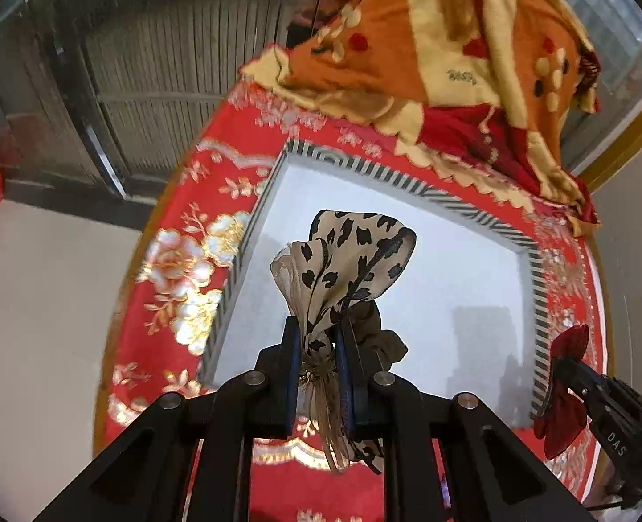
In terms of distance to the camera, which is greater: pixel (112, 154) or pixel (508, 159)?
pixel (112, 154)

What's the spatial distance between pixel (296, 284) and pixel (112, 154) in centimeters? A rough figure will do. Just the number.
118

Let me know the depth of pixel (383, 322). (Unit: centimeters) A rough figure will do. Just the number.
23

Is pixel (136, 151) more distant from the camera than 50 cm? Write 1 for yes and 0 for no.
1

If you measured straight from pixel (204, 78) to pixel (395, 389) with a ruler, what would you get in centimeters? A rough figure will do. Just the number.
78

